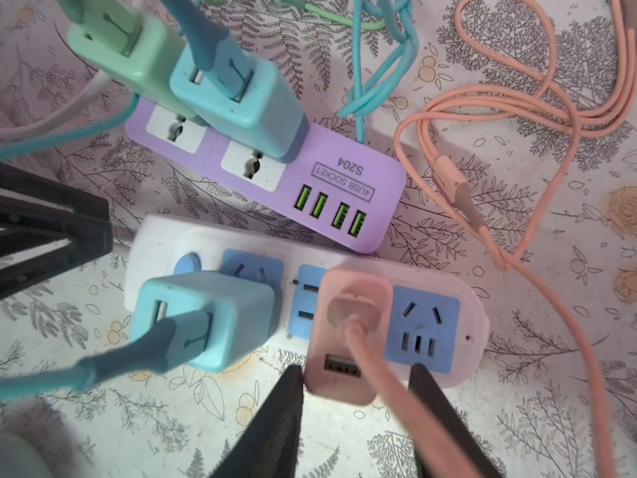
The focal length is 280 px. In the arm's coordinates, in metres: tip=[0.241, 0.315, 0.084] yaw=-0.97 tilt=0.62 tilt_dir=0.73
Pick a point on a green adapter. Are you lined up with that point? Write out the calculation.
Green adapter: pixel (119, 38)
Going straight down, the gripper lands at: (352, 382)
Gap right in the picture ≈ -0.088 m
Gap up in the picture ≈ 0.117 m
Picture right, in the arm's axes = (cos(yaw), sin(yaw)) = (cos(-0.97), sin(-0.97)) = (0.565, -0.825)
Picture up, in the arm's axes = (-sin(yaw), cos(yaw)) = (0.825, 0.565)
Move = gap right × picture right + gap up × picture up = -0.088 × (0.565, -0.825) + 0.117 × (0.825, 0.565) = (0.047, 0.139) m
Target = tip + move = (0.241, 0.315) + (0.047, 0.139) = (0.288, 0.454) m
Distance to move = √(0.047² + 0.139²) = 0.147 m
Lined up (within 0.02 m)? 0.147 ≥ 0.02, so no
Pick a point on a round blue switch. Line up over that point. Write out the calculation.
Round blue switch: pixel (188, 263)
Going straight down, the gripper lands at: (352, 382)
Gap right in the picture ≈ -0.090 m
Gap up in the picture ≈ 0.038 m
Picture right, in the arm's axes = (cos(yaw), sin(yaw)) = (cos(-0.97), sin(-0.97)) = (0.565, -0.825)
Picture up, in the arm's axes = (-sin(yaw), cos(yaw)) = (0.825, 0.565)
Move = gap right × picture right + gap up × picture up = -0.090 × (0.565, -0.825) + 0.038 × (0.825, 0.565) = (-0.019, 0.096) m
Target = tip + move = (0.241, 0.315) + (-0.019, 0.096) = (0.222, 0.411) m
Distance to move = √((-0.019)² + 0.096²) = 0.098 m
Lined up before the move (within 0.02 m)? 0.098 ≥ 0.02, so no
